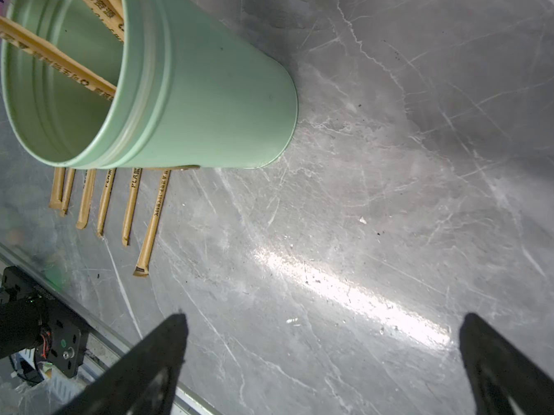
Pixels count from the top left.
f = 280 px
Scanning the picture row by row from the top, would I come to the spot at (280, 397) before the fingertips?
No.

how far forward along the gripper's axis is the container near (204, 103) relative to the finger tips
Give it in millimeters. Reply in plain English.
Along the tool axis, the container near (204, 103) sits beyond the tool tip by 91 millimeters.

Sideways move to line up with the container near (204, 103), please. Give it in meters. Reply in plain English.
The left/right gap between the gripper fingers and the container near (204, 103) measures 0.063 meters left.

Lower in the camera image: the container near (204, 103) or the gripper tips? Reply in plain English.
In the camera image, the gripper tips appear lower than the container near (204, 103).

